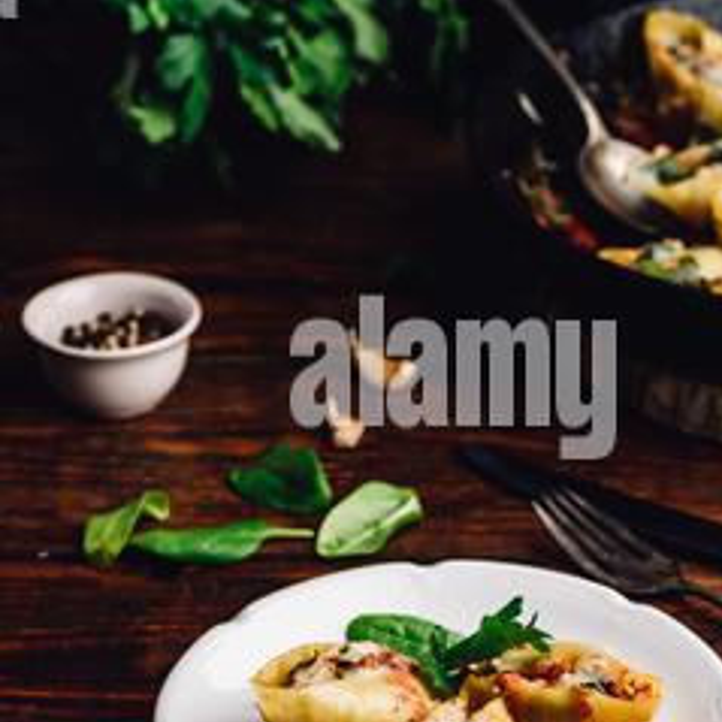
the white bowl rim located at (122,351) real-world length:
0.08 m
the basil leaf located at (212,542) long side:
0.07 m
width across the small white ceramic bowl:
0.07 m
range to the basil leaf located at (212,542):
1.24 m
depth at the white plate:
1.17 m
